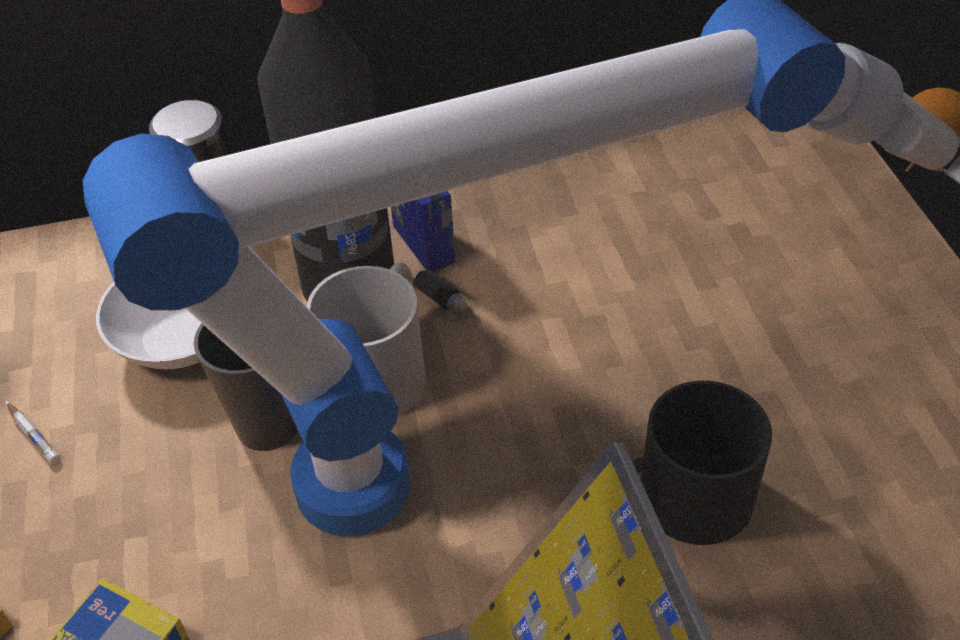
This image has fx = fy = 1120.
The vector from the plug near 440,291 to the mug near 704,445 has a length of 27.3 cm.
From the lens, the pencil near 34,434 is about 92.7 cm away.
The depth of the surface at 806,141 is 116.6 cm.
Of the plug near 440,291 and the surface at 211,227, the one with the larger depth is the plug near 440,291.
